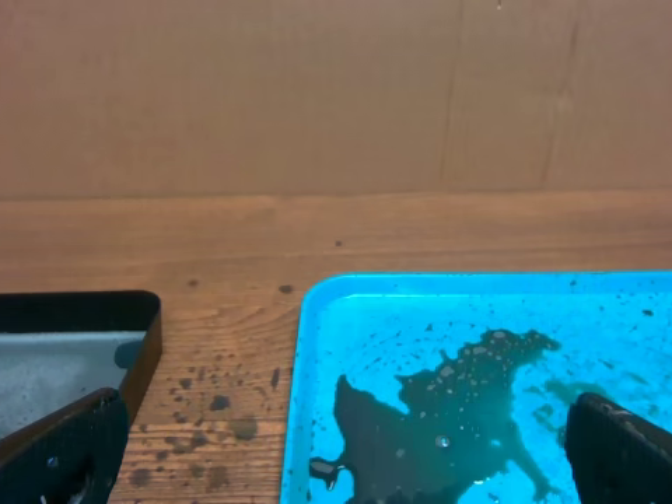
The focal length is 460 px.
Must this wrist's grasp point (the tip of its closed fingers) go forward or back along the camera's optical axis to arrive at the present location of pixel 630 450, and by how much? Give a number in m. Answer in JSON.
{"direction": "back", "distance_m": 0.021}

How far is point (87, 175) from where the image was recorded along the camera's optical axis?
61.0 cm

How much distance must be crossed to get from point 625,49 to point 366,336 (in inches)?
19.25

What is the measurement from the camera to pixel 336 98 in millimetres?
565

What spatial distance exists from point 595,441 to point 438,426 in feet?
0.708

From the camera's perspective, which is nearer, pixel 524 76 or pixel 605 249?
pixel 605 249

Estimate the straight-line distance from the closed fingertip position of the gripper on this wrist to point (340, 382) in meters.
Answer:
0.232

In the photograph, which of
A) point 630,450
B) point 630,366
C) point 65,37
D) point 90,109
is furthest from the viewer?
point 90,109

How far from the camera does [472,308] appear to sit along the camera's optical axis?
0.390 m

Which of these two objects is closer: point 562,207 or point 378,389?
point 378,389

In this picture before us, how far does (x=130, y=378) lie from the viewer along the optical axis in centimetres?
28.9

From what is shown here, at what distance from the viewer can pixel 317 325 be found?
14.65 inches

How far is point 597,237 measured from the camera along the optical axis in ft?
1.661

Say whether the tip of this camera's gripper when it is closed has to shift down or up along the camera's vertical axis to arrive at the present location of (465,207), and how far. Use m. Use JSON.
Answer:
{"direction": "up", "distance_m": 0.090}

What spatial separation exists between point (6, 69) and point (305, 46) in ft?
1.173

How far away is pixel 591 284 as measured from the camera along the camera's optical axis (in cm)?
40.9

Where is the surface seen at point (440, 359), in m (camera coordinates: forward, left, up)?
(0.338, -0.078, -0.080)

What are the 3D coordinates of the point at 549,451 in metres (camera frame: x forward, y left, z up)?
(0.268, -0.129, -0.120)

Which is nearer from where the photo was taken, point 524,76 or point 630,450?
point 630,450

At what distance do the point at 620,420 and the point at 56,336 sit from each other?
0.392 m

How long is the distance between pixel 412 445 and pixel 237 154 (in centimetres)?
44.3

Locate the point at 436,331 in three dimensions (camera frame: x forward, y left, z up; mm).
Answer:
(367, -81, -64)

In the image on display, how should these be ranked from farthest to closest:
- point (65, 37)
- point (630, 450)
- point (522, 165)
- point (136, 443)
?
point (522, 165) > point (65, 37) > point (136, 443) > point (630, 450)

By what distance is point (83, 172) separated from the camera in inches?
23.97

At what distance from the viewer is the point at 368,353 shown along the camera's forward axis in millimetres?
345

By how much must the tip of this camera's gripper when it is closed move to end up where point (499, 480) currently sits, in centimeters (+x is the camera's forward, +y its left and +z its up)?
(15.7, -9.1, -9.5)

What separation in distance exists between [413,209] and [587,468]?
1.654ft
